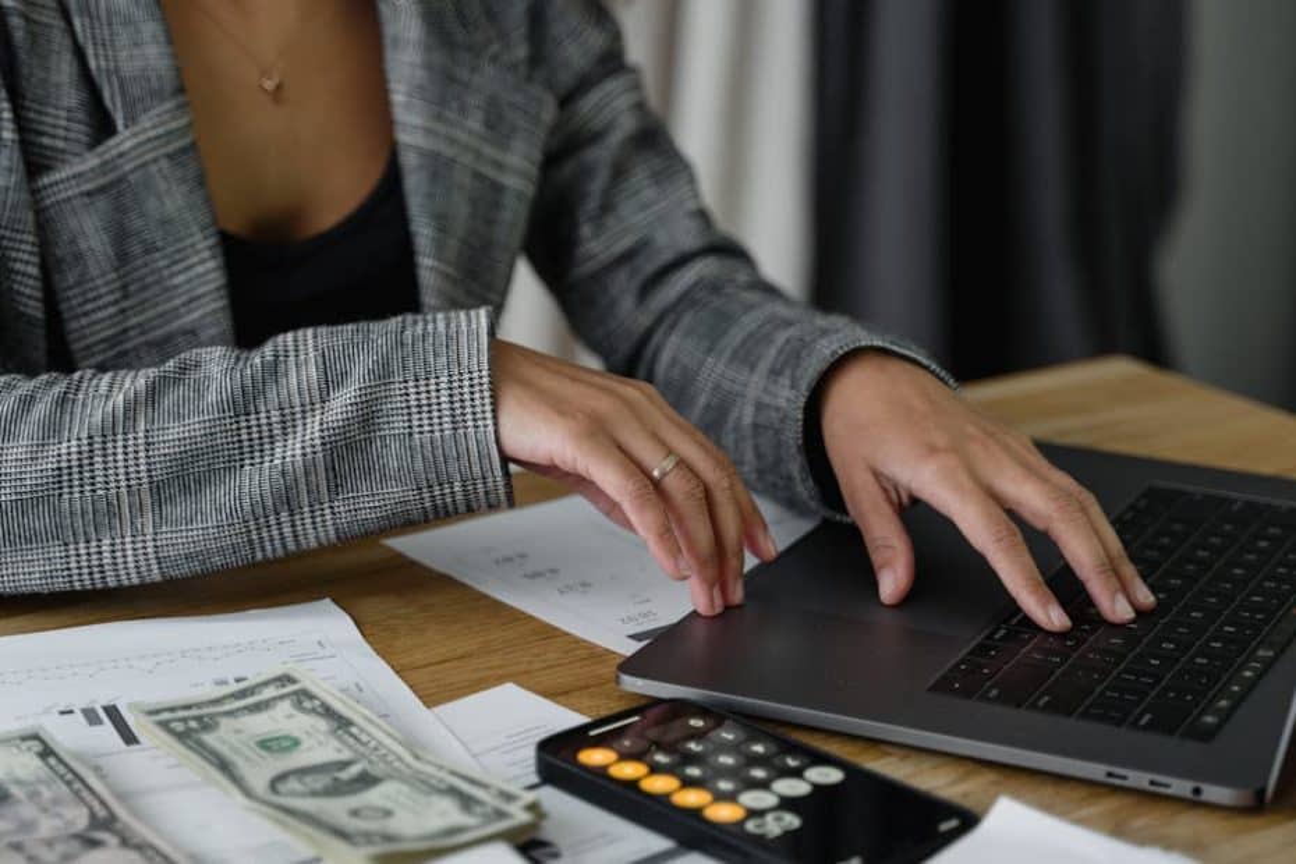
Operator: depth from camera for the dollar bill at (304,677)
Answer in mm.
Robot: 1008 millimeters or so.
Operator: How far into the scene is pixel (27,156), counting from the camera? Answer in mm.
Robot: Looks like 1227 millimeters.
Operator: Check whether pixel (484,211) lies at a greater depth than the paper document at (572,566). True or false?
Robot: true
Operator: Find the distance between pixel (425,613) and the camera. Answer in mm.
Robot: The depth is 1127 millimeters.
